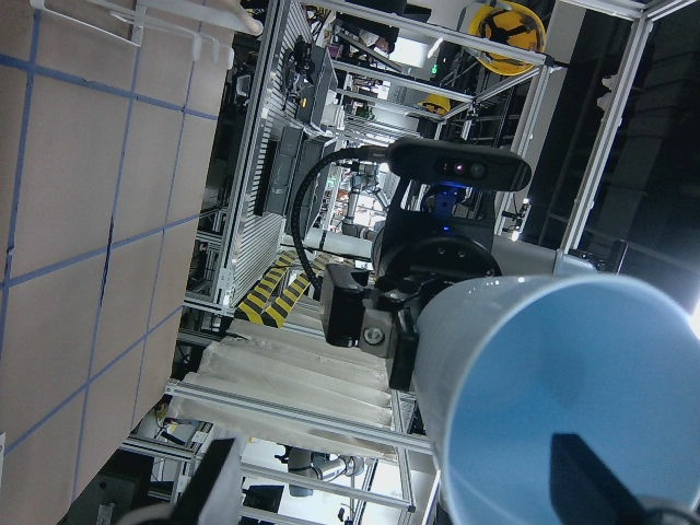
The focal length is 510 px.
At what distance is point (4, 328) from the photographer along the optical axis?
0.596 m

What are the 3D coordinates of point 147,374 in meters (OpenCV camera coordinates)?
(-0.477, 0.255, 1.176)

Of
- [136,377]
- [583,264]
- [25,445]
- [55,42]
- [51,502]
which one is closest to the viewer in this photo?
[583,264]

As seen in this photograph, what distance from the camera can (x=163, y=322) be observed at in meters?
1.211

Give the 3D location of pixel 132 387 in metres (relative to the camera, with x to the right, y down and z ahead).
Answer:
(-0.478, 0.268, 1.102)

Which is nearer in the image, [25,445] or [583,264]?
[583,264]

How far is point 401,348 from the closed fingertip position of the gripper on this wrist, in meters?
0.041

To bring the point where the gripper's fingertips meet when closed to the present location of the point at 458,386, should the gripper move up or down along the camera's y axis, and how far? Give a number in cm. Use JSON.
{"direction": "up", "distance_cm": 2.5}

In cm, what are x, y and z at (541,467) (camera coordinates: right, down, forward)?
(6.8, 7.4, 18.4)

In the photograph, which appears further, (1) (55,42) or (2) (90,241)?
(2) (90,241)

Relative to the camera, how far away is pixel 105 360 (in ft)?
2.997

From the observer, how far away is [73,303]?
74.8 cm

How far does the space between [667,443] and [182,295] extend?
126.7 centimetres

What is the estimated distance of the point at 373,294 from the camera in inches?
9.23

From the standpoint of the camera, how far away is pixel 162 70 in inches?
33.61

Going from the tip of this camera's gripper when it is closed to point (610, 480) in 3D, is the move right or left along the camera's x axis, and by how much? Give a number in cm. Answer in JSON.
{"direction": "right", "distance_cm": 4.7}

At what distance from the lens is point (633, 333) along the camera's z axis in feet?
0.541

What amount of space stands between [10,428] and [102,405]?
0.994ft

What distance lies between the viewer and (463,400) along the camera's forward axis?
0.196 metres

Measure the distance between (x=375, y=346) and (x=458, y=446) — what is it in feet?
0.171

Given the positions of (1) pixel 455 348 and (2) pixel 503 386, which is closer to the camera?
(1) pixel 455 348

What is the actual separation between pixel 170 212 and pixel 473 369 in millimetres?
988

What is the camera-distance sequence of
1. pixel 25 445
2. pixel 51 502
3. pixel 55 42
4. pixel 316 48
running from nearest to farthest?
pixel 55 42 < pixel 25 445 < pixel 51 502 < pixel 316 48

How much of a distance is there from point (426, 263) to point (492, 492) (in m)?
0.145

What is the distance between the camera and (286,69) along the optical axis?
2.000 meters

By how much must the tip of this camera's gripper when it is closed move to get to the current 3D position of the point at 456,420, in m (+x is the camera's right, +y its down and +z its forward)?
(0.027, 0.002, 0.035)

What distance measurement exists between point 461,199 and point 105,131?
59.9 centimetres
